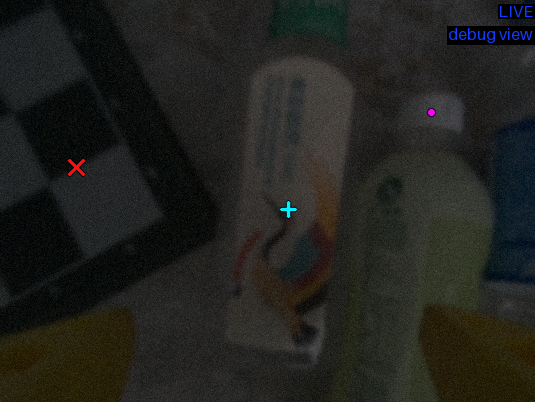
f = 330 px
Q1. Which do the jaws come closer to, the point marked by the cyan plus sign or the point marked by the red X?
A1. the point marked by the cyan plus sign

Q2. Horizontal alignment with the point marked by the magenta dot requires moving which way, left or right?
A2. right

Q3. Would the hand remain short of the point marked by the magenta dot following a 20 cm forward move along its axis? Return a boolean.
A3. false

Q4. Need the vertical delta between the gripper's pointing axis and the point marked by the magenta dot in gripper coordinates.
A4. 4.4 cm up

